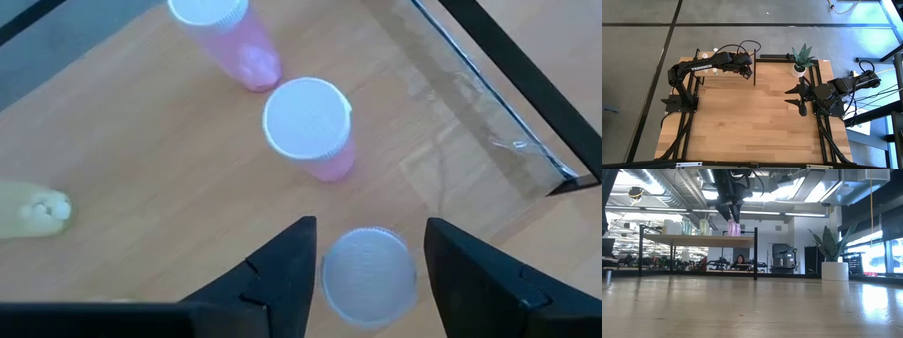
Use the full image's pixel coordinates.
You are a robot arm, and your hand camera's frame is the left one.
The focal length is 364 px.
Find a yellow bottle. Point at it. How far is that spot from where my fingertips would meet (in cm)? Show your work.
Where the fingertips would meet: at (372, 238), depth: about 11.0 cm
Yellow bottle: at (19, 212), depth: about 15.6 cm
Forward = object depth - fingertip depth = 15.6 - 11.0 = 4.6 cm
Right of the fingertips: about -14.9 cm
Down from the fingertips: about -0.3 cm
Total distance = sqrt(forward^2 + right^2 + down^2) = sqrt(4.6^2 + (-14.9)^2 + (-0.3)^2) = 15.6 cm
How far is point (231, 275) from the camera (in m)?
0.071
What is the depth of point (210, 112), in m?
0.181
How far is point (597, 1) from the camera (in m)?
0.322
